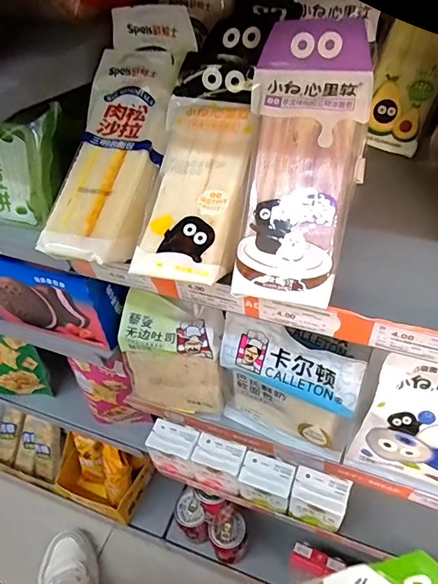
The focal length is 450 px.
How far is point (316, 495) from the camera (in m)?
0.538
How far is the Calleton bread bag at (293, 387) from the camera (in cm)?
43.5
